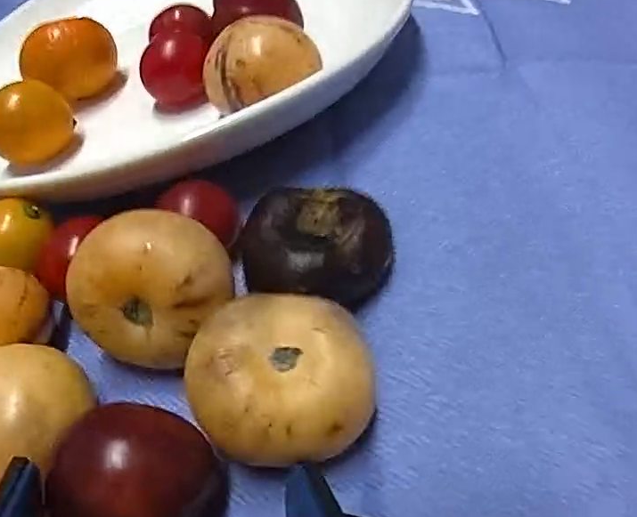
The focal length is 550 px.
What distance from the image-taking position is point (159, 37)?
21.1cm

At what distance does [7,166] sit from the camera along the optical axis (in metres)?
0.219

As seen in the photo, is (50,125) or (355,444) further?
(50,125)

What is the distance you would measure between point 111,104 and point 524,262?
0.193 meters

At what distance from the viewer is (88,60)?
0.224 metres

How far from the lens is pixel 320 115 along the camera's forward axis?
217 millimetres

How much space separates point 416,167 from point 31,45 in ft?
0.588

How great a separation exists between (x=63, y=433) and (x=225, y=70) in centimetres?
13.0

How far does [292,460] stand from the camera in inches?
4.57

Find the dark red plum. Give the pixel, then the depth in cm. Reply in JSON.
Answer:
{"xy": [138, 485], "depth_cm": 9.9}

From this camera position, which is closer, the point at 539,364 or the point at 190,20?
the point at 539,364

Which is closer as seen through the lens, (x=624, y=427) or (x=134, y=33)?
(x=624, y=427)

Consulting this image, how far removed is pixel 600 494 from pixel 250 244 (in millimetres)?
117

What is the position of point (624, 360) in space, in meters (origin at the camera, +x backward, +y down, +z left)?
(-0.136, 0.024, -0.089)

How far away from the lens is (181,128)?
8.48 inches

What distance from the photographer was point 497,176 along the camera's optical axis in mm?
184

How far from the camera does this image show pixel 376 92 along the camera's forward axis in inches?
8.72

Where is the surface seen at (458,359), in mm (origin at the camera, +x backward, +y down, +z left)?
(-143, 26, -39)
